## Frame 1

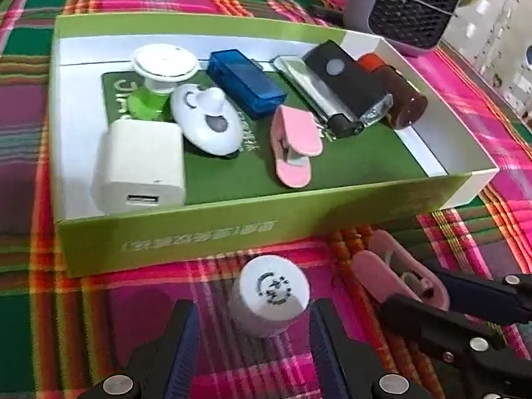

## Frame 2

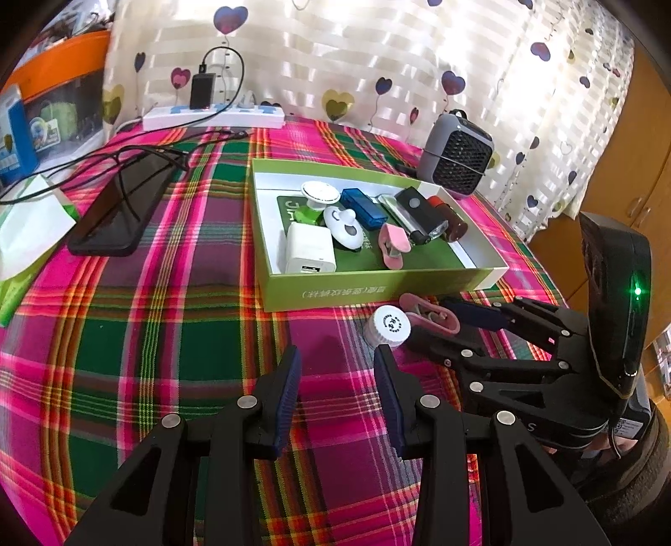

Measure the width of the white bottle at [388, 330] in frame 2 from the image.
The true width of the white bottle at [388, 330] in frame 2 is 3.0 centimeters.
